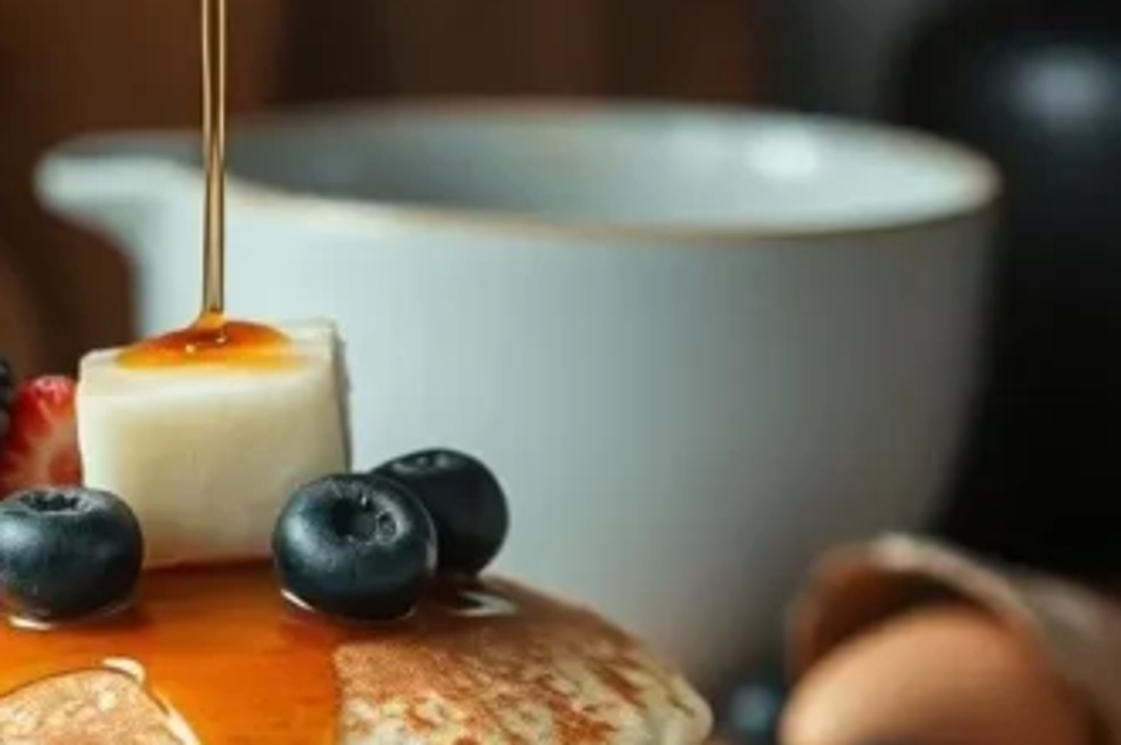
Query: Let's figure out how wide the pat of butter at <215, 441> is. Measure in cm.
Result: about 3.3 centimeters
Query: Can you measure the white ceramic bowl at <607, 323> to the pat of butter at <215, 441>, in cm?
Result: about 25.9 centimeters
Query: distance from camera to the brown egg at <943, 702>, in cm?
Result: about 89.2 centimeters
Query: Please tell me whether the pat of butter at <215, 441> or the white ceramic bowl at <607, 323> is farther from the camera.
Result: the white ceramic bowl
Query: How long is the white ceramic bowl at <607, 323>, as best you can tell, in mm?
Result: about 164 millimeters
